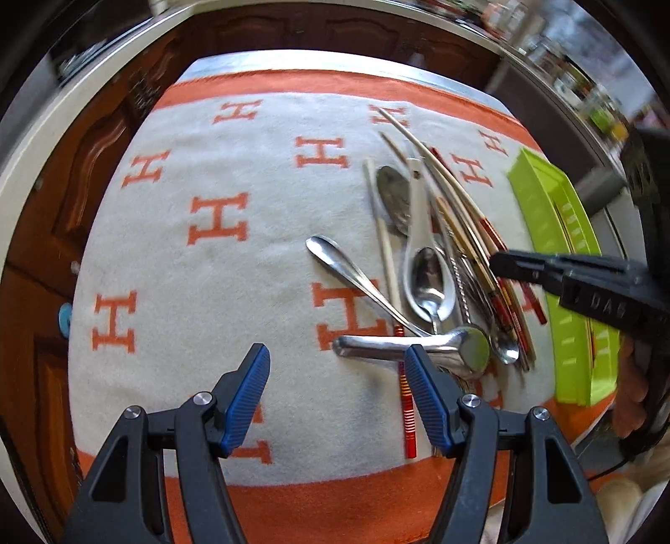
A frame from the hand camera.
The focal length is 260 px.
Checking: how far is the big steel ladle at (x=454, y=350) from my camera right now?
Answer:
Close to 5.6 inches.
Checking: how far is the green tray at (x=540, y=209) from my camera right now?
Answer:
Close to 8.2 inches.
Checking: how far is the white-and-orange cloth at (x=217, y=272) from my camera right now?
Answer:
Close to 6.4 inches.
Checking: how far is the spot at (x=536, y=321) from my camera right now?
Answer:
Close to 7.5 inches.
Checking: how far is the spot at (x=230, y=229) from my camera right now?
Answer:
Close to 6.9 inches.
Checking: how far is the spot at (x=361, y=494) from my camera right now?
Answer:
Close to 4.9 inches.
